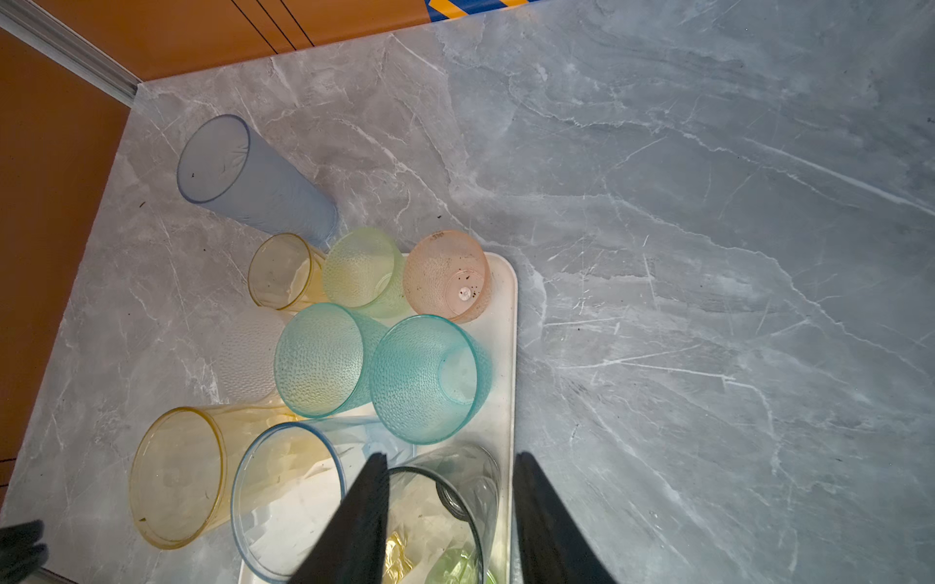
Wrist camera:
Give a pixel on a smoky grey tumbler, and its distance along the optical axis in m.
(471, 501), 0.186 m

